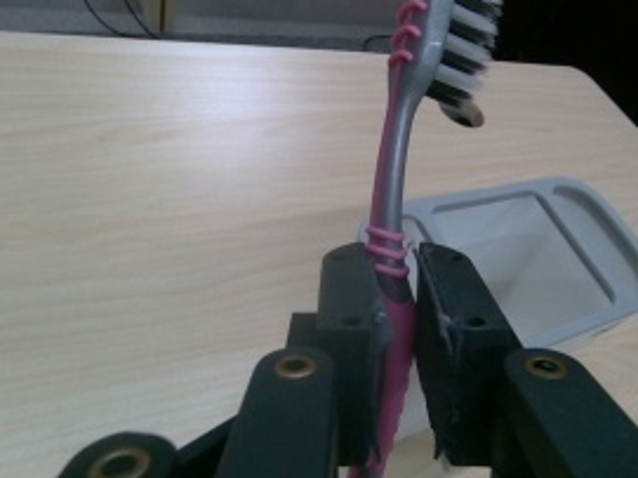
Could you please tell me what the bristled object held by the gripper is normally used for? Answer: It is normally used for cleaning teeth.
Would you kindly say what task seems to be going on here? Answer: A gripper is holding a toothbrush above a table, perhaps to move it into or out of the grey container.
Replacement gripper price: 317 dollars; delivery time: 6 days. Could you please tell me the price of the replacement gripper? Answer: 317 dollars
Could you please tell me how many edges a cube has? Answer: Twelve edges
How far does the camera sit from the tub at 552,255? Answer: It's about 10.0in away.
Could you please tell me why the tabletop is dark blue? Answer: It isn't; it's pale wood-coloured.
